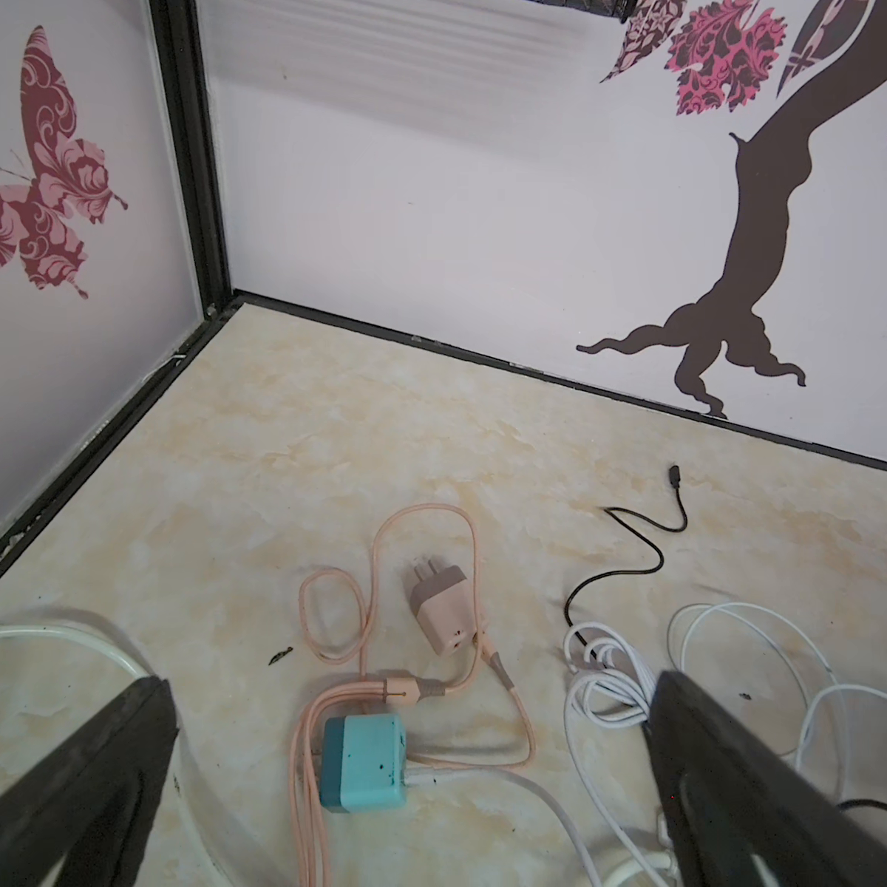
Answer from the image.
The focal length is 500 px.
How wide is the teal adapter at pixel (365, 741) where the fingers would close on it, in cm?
4.7

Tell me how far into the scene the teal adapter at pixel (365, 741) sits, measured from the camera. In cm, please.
28.6

